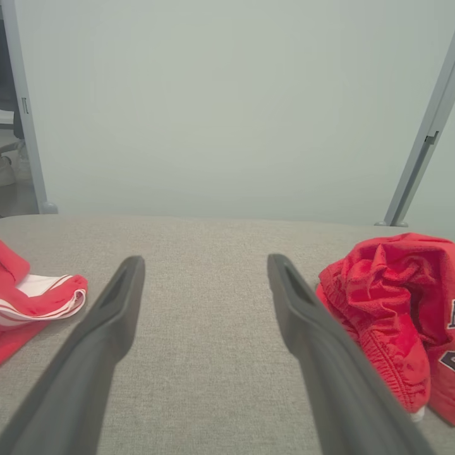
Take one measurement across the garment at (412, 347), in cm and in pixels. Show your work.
True span ≈ 15.4 cm
Edge pixels: (377, 238), (432, 409)
Span in the image = √((432 − 377)² + (409 − 238)²) = 180 px
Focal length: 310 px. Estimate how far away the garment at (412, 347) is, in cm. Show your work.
Depth = focal length × true span / span in the image = 310 × 15.4 / 180 = 26.5 cm
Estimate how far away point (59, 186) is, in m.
0.827
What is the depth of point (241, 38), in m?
0.670
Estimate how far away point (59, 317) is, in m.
0.294
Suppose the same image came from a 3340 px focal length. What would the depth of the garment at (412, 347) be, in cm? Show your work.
Depth = focal length × true span / span in the image = 3340 × 15.4 / 180 = 285.8 cm
